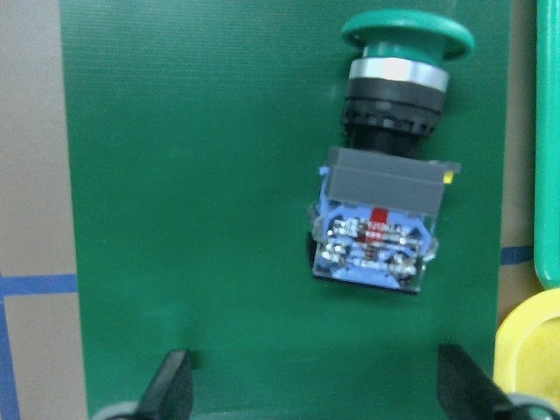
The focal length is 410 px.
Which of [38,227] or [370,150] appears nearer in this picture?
[370,150]

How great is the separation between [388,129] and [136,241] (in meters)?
0.090

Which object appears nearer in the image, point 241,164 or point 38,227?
point 241,164

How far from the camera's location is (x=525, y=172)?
0.693ft

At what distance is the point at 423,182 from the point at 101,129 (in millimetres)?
104

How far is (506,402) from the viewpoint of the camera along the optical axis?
0.111m

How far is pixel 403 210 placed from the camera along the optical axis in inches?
4.66

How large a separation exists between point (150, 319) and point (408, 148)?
104 millimetres

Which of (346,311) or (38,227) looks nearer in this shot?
(346,311)

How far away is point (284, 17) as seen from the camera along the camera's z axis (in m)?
0.135

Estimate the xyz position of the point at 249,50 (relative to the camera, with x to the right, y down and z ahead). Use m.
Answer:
(-0.011, -0.053, 0.136)

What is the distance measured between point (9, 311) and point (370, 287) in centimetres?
19.2

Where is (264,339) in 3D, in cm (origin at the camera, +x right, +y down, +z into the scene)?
(-0.6, 4.7, 14.7)

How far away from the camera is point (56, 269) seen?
0.210m

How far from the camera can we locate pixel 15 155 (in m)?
0.202

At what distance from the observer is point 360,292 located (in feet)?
0.482

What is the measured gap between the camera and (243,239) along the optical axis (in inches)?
5.61
